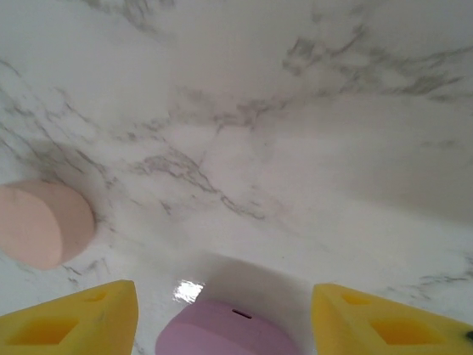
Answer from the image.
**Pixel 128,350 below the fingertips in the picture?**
yes

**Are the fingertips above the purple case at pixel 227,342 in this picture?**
yes

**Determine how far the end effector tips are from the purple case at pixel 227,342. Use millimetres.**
41 millimeters

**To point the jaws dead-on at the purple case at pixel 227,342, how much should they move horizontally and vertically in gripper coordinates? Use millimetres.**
1 millimeter to the right and 39 millimeters down

